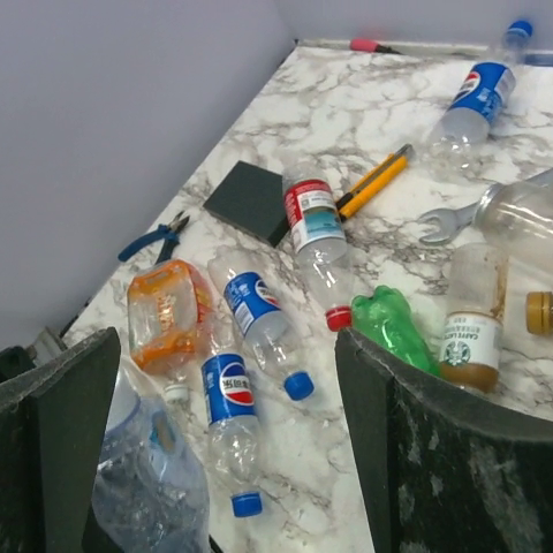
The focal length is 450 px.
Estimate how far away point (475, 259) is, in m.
0.445
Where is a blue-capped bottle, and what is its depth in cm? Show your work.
Position in the image: (230, 402)
Endpoints: (225, 317), (237, 516)
Span in pixels = √((237 − 225)² + (516 − 317)²) = 199 px
Real span ≈ 24.0 cm
Distance from the camera = focal length × real span / span in pixels = 450 × 24.0 / 199 = 54.3 cm
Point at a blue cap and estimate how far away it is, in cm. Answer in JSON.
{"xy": [300, 386], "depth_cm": 48.4}
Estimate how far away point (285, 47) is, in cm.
91.1
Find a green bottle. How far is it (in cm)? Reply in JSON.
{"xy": [381, 316], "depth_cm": 45.0}
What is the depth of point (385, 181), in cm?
59.6
